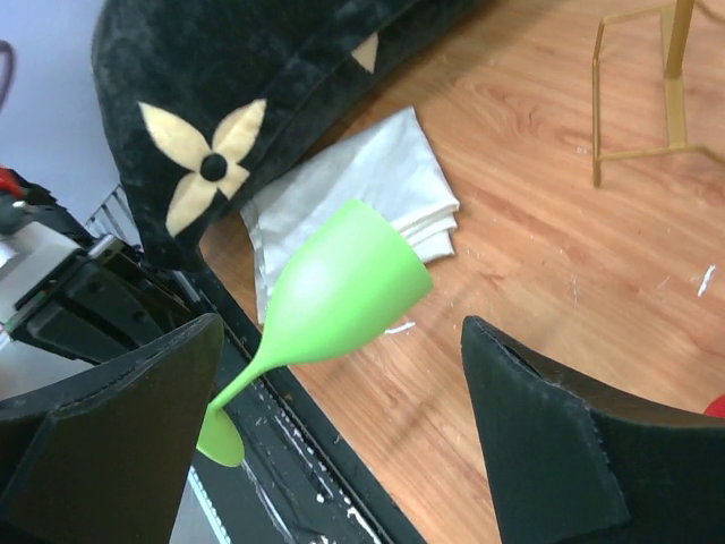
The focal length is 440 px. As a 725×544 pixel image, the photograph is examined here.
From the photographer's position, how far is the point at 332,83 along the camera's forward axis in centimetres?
47.8

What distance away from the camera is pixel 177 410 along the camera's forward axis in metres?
0.113

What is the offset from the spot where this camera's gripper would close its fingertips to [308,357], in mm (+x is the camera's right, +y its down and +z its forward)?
(-25, 35, 122)

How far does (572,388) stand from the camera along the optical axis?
3.37 inches

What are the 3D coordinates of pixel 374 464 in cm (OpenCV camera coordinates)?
(1.3, 17.2, 38.8)

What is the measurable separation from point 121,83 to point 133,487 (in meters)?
0.479

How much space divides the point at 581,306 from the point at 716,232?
0.113m

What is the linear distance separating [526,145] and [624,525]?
431 mm

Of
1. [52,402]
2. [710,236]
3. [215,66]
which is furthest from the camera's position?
[215,66]

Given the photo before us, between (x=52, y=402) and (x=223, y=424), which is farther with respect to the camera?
(x=223, y=424)

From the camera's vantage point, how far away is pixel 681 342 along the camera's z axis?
12.62 inches

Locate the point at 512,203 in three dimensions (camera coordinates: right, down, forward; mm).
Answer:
(148, -63, 424)

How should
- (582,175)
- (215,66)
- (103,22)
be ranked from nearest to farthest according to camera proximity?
(582,175)
(215,66)
(103,22)

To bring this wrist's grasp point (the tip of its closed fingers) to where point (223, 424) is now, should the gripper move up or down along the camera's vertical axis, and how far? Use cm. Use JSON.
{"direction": "down", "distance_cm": 7.8}

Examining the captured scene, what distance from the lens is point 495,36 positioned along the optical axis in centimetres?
51.6

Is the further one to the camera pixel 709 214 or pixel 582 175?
pixel 582 175

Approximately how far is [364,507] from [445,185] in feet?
1.008

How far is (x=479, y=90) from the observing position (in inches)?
19.55

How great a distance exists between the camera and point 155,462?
102mm

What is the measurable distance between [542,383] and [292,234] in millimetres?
447

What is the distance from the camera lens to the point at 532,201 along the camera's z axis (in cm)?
41.6

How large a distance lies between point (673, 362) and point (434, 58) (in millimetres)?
424

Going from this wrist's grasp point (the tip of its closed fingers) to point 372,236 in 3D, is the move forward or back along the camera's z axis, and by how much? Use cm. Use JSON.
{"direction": "forward", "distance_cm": 11.0}

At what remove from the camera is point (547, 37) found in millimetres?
481

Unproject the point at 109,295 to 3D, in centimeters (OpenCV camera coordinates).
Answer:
(-15.0, 1.6, 26.2)

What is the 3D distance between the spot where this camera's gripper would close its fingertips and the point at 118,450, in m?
0.077

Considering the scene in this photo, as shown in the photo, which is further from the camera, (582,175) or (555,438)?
(582,175)
